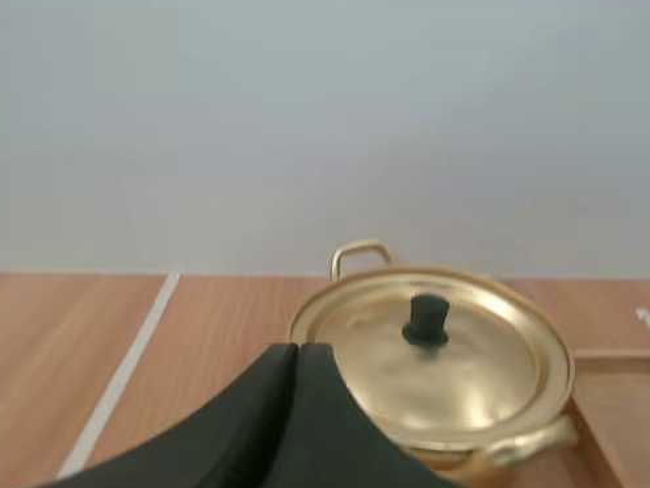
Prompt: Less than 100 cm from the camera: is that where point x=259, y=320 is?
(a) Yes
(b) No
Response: a

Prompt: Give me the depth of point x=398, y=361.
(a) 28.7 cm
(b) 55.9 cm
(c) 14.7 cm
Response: a

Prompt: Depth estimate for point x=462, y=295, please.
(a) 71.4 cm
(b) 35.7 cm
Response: b

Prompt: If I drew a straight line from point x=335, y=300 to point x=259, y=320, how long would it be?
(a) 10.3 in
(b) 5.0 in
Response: b

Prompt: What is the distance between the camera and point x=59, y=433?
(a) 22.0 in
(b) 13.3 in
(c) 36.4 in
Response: b

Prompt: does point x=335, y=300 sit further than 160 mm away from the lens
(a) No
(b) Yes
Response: b

